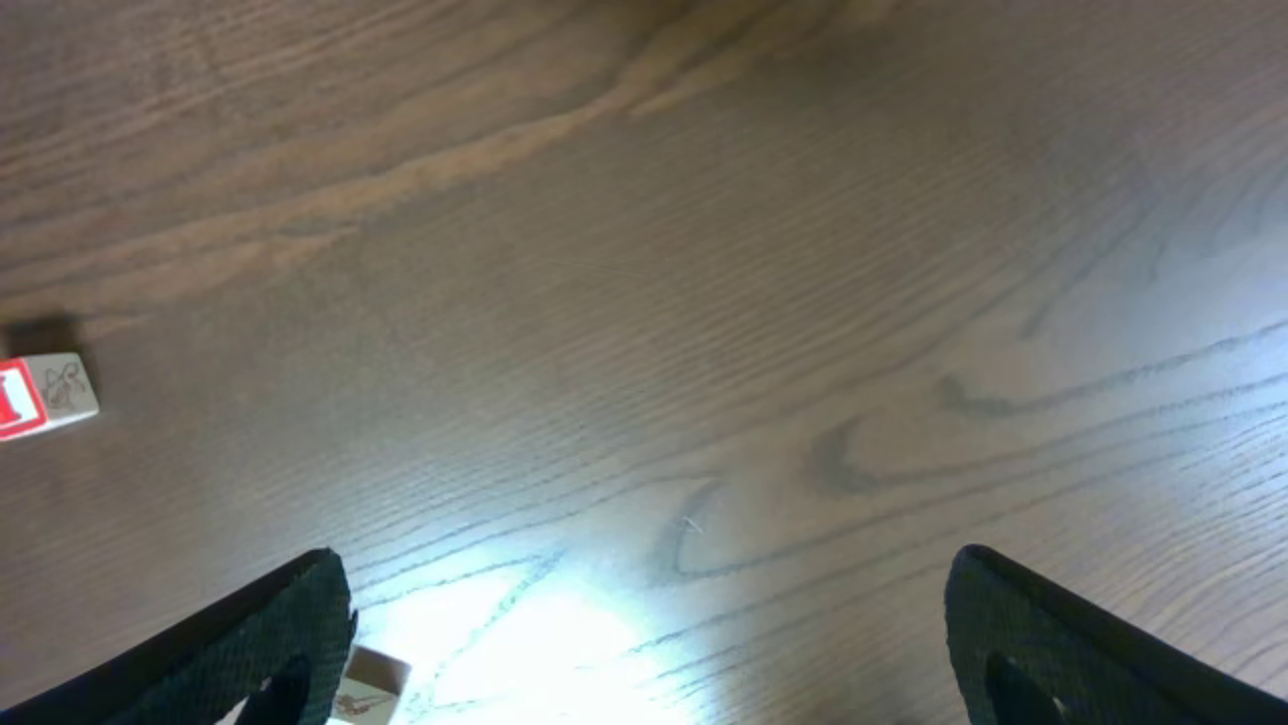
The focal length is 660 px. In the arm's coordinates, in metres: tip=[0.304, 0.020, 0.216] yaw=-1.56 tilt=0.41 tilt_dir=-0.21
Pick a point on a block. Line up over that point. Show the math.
Block: pixel (47, 391)
Spot straight below the gripper: (596, 416)
Offset right in the image: about -0.231 m
Offset up in the image: about 0.014 m
Image right, in the arm's axes = (cos(yaw), sin(yaw)) = (cos(-1.56), sin(-1.56)) = (0.011, -1.000)
Image up, in the arm's axes = (-sin(yaw), cos(yaw)) = (1.000, 0.011)
Move = offset right * image right + offset up * image up = -0.231 * (0.011, -1.000) + 0.014 * (1.000, 0.011) = (0.011, 0.231) m
Target = tip + move = (0.304, 0.020) + (0.011, 0.231) = (0.315, 0.251) m
Length of the move = sqrt(0.011^2 + 0.231^2) = 0.231 m
Lined up before the move (within 0.02 m)? 0.231 >= 0.02, so no
